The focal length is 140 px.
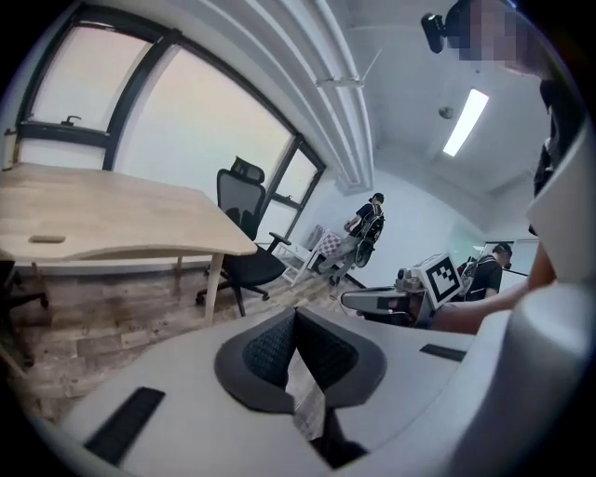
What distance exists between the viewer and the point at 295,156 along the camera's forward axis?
1.760m

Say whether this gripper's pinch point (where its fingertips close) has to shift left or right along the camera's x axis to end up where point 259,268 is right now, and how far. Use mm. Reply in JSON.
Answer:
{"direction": "left", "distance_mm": 252}

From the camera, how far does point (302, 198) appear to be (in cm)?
242.7

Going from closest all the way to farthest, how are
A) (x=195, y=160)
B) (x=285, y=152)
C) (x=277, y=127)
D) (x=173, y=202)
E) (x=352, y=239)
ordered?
(x=173, y=202), (x=195, y=160), (x=277, y=127), (x=285, y=152), (x=352, y=239)

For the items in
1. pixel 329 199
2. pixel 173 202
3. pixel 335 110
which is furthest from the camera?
pixel 329 199

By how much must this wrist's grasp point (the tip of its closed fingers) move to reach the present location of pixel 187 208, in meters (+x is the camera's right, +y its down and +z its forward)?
(-0.517, -0.203, 0.462)

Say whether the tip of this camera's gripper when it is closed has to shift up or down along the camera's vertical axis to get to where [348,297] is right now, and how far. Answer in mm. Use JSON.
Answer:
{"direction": "down", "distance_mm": 40}

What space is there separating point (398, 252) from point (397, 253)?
27mm

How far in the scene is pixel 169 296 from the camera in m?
0.788

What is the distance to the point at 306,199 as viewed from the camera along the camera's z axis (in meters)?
2.466

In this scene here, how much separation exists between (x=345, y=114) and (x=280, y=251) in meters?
2.044

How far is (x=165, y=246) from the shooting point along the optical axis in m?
0.310

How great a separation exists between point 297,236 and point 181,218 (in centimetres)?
220.8

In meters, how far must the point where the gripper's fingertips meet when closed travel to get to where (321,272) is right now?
2.542

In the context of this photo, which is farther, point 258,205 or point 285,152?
point 285,152

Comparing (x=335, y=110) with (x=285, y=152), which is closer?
(x=335, y=110)

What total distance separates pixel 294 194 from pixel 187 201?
175.2 cm

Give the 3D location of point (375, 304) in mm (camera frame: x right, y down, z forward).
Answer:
(123, 98, 185)

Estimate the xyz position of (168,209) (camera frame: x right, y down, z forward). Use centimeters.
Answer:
(-52.5, -12.6, 46.4)

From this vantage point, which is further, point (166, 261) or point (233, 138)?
point (233, 138)

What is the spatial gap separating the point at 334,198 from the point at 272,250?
2031mm

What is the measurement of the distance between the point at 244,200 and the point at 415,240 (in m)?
3.102

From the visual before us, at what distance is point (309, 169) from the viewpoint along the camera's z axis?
2.126 meters

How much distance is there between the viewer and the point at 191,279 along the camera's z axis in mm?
1044

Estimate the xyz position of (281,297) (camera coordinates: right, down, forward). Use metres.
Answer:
(-0.139, 0.639, 1.473)

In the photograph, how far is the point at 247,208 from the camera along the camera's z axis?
46.33 inches

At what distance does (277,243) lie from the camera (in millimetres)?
1255
